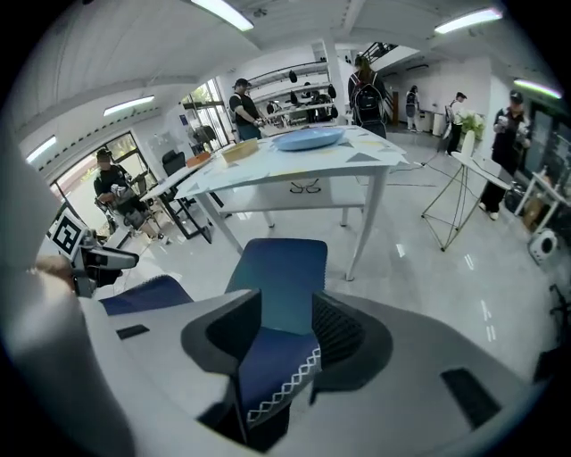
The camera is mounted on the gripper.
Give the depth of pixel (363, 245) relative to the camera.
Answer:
approx. 52.0 centimetres
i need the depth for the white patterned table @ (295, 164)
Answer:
approx. 30.1 centimetres
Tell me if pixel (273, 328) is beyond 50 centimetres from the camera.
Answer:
no
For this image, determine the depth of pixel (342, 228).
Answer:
approx. 111.1 centimetres
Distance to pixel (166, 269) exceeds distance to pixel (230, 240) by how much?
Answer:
approx. 51.6 centimetres
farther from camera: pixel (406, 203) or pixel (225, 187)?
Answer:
pixel (406, 203)
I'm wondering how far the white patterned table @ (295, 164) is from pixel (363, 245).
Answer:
approx. 43.7 centimetres
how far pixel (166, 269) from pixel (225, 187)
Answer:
approx. 164.9 centimetres
